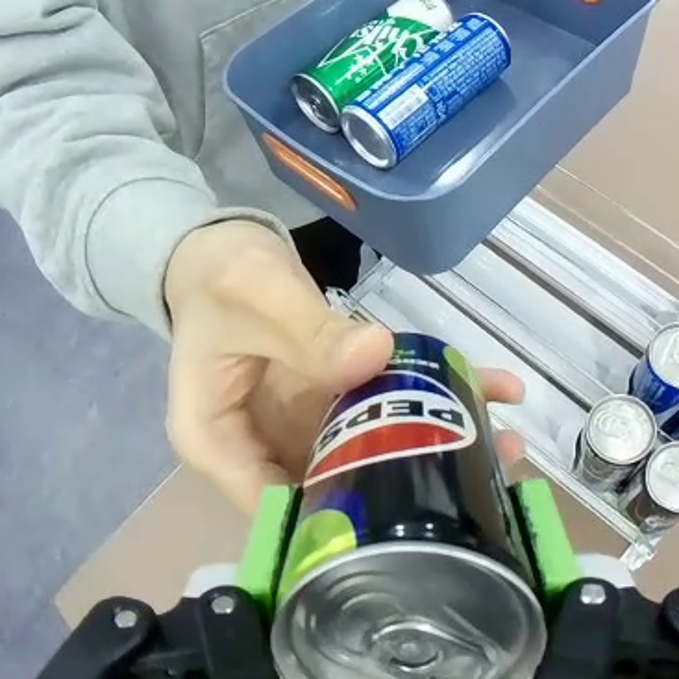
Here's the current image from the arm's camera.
- the blue can @ (426, 87) width estimate: 4.9 cm
- the blue can @ (426, 87) distance from viewpoint: 43.4 cm
- the green can @ (365, 54) to the blue can @ (426, 87) straight line: 5.6 cm
